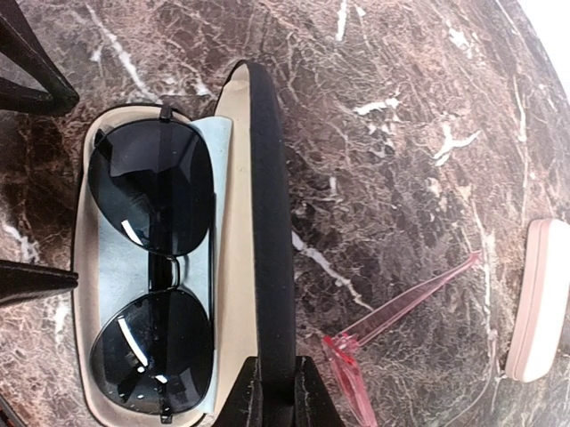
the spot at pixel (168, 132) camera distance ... 0.125 m
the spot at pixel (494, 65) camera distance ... 0.234 m
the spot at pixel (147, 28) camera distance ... 0.153 m
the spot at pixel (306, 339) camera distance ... 0.170 m
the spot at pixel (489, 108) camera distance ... 0.225 m
